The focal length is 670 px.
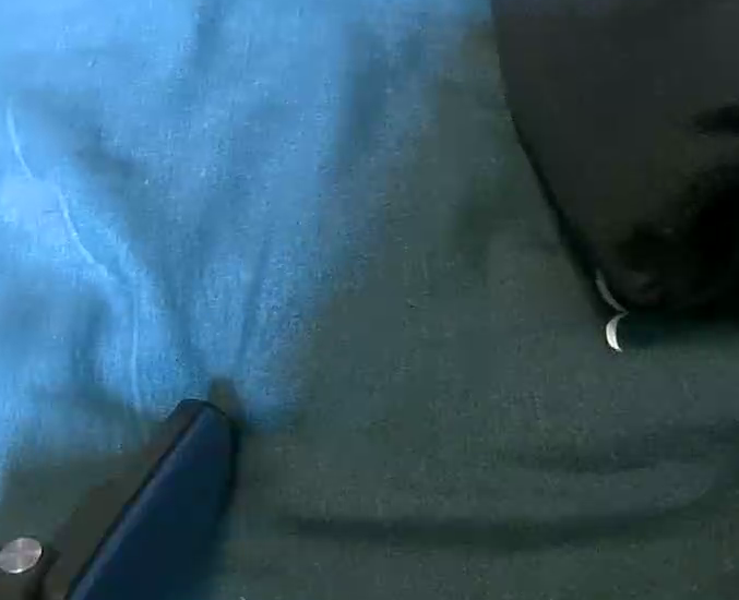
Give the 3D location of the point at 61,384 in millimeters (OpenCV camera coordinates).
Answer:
(-55, 16, 109)

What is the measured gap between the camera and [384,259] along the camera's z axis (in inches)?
4.62

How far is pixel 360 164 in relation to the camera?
0.13 m

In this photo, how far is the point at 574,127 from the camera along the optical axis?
0.363 feet

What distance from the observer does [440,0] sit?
158 mm

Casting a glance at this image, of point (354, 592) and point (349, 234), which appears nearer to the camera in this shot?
point (354, 592)

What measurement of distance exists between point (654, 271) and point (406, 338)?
4.1 cm

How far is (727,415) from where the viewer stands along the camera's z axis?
0.09 m

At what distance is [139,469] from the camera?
3.55 inches

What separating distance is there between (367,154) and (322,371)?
1.84 inches

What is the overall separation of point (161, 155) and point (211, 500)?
0.237 feet

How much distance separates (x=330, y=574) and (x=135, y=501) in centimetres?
2.9

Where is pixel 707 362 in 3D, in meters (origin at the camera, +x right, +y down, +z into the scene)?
(0.053, 0.011, 0.097)

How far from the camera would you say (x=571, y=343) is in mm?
105

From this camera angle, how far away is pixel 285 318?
113mm

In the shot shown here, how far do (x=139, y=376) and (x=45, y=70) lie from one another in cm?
9.8

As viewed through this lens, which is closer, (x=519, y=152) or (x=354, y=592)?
(x=354, y=592)

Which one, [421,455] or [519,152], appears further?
[519,152]

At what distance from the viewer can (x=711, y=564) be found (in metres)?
0.08

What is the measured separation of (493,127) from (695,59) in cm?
4.7

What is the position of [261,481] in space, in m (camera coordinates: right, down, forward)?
(-0.017, 0.028, 0.101)
